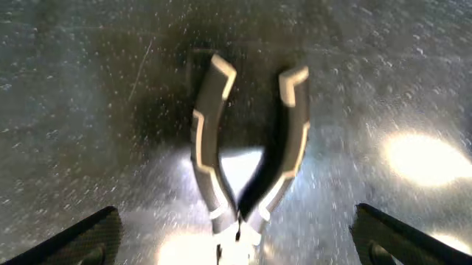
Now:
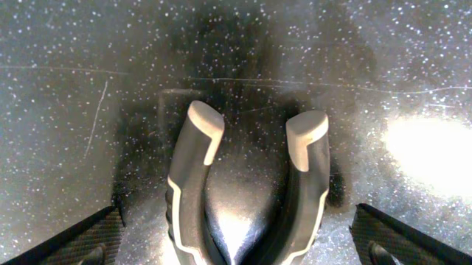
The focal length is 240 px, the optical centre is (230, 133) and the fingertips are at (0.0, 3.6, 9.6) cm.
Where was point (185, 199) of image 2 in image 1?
[207, 125]
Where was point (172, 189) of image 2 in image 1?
[197, 118]
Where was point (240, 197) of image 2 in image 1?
[244, 136]
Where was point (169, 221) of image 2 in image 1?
[193, 145]
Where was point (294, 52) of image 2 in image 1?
[285, 24]
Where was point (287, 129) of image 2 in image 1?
[279, 77]
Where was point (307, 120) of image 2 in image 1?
[294, 70]
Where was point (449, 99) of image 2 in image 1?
[395, 64]
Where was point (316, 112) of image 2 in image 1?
[300, 66]
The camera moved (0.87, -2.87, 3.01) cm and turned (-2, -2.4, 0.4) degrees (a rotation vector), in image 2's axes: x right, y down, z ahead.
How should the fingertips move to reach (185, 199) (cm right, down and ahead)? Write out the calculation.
Same point in image 1: (207, 125)
Lens distortion: small
Without the rotation = (207, 125) rotated by (2, 2.4, -0.4) degrees = (217, 117)
Disparity in y = 117 − 199 = -82 px
Pixels from centre = 117 − 133 = -16 px
Depth = (focal length × move down − pixels from centre × move ahead) ÷ disparity = (240 × (-2.87) − (-16) × 3.01) ÷ (-82) = (-688.8 − (-48.16)) ÷ (-82) = -640.64 ÷ (-82) = 7.8 cm
Right of the camera = (x − centre x) × depth ÷ focal length = (185 − 230) × 7.8 ÷ 240 = -1.5 cm
Down from the camera = (y − centre y) × depth ÷ focal length = (199 − 133) × 7.8 ÷ 240 = 2.1 cm
From the fingertips = (right, down, depth) − fingertips = (-1.5, 2.1, 7.8) − (0.0, 3.6, 9.6) = (-1.5, -1.5, -1.8) cm
Would closing now pinch that exact spot? no
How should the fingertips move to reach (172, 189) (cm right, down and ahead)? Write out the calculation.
Same point in image 1: (197, 118)
Lens distortion: small
Without the rotation = (197, 118) rotated by (2, 2.4, -0.4) degrees = (207, 110)
Disparity in y = 110 − 189 = -79 px
Pixels from centre = 110 − 133 = -23 px
Depth = (focal length × move down − pixels from centre × move ahead) ÷ disparity = (240 × (-2.87) − (-23) × 3.01) ÷ (-79) = (-688.8 − (-69.23)) ÷ (-79) = -619.57 ÷ (-79) = 7.8 cm
Right of the camera = (x − centre x) × depth ÷ focal length = (172 − 230) × 7.8 ÷ 240 = -1.9 cm
Down from the camera = (y − centre y) × depth ÷ focal length = (189 − 133) × 7.8 ÷ 240 = 1.8 cm
From the fingertips = (right, down, depth) − fingertips = (-1.9, 1.8, 7.8) − (0.0, 3.6, 9.6) = (-1.9, -1.8, -1.8) cm
Would closing now pinch that exact spot? no
